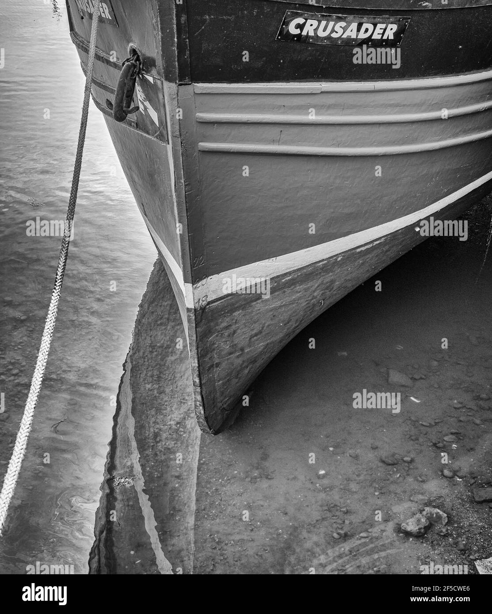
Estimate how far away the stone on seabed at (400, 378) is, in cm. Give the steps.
Edges: (387, 375), (412, 382)
True size ≈ 17.7 cm
Size in pixels = √((412 − 387)² + (382 − 375)²) = 26 px
Focal length ≈ 530 px
Distance = focal length × true size ÷ size in pixels = 530 × 17.7 ÷ 26 = 360.8 cm
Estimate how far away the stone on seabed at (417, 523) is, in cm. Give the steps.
Edges: (400, 525), (429, 525)
True size ≈ 14.9 cm
Size in pixels = 429 − 400 = 29 px
Distance = focal length × true size ÷ size in pixels = 530 × 14.9 ÷ 29 = 272.3 cm
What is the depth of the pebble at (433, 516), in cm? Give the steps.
Edges: (422, 509), (447, 523)
True size ≈ 14.5 cm
Size in pixels = √((447 − 422)² + (523 − 509)²) = 29 px
Distance = focal length × true size ÷ size in pixels = 530 × 14.5 ÷ 29 = 265.0 cm
